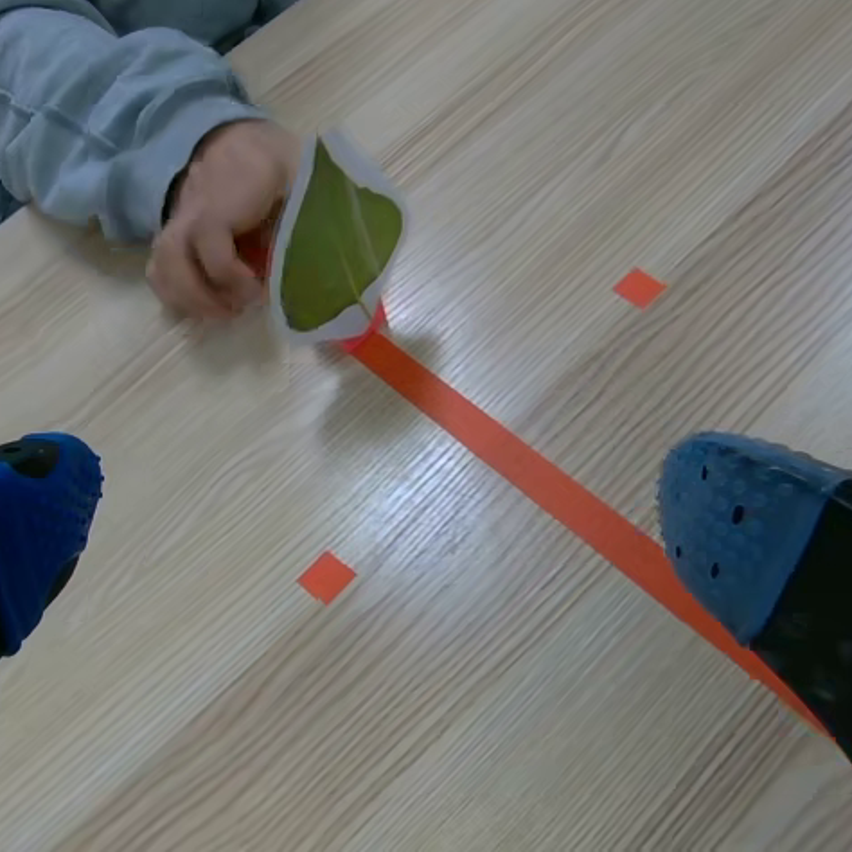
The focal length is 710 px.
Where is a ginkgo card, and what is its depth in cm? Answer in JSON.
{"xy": [344, 218], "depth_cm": 29.7}
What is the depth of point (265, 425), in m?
0.368
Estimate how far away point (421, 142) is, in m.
0.432
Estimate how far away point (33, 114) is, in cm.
42.5
